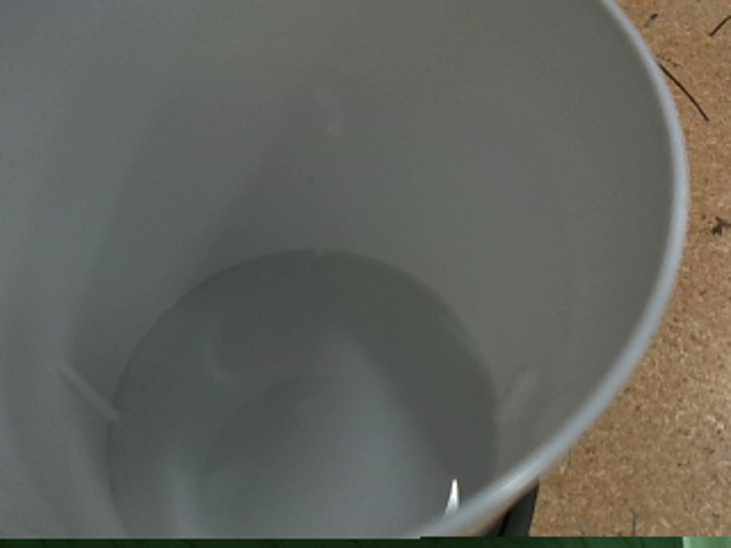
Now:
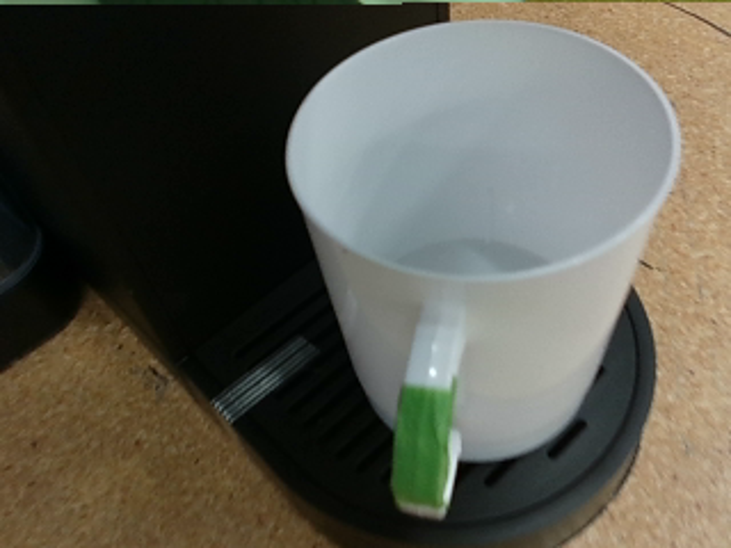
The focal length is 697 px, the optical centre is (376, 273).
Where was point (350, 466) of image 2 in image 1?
out of view
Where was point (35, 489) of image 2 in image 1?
out of view
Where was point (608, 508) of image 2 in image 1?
out of view
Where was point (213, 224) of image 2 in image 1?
out of view
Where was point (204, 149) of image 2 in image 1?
out of view
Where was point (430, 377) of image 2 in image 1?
out of view
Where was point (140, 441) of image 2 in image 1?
out of view
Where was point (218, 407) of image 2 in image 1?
out of view
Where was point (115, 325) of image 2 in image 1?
out of view
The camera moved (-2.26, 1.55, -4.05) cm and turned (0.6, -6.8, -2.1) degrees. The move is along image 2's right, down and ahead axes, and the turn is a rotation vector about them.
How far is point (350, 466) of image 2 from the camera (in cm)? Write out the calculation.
In image 1: out of view, so can't triangulate
Depth by eye ≈ 18.3 cm
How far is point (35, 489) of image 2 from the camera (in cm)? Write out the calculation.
In image 1: out of view, so can't triangulate
Depth by eye ≈ 21.8 cm
